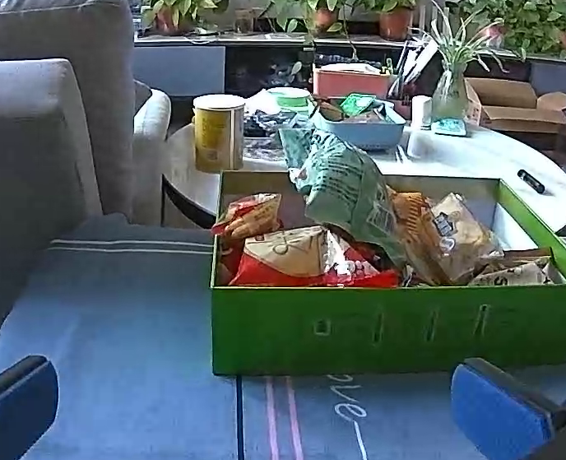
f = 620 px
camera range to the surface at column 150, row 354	366 millimetres
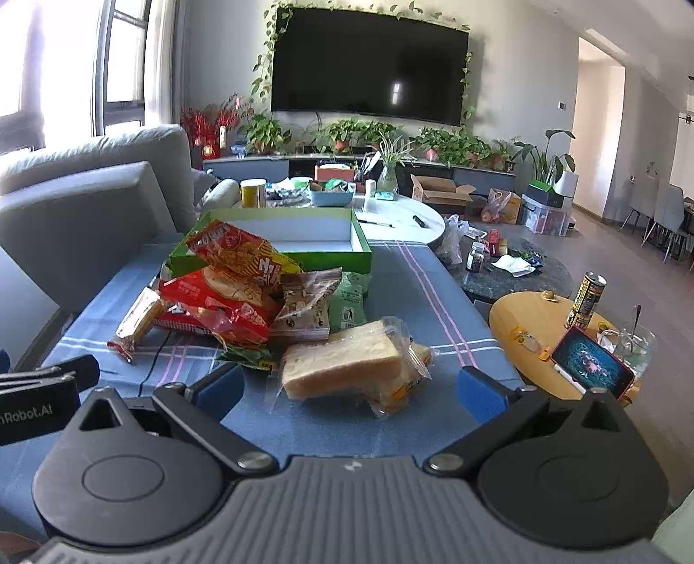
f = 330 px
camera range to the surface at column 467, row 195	2072 millimetres
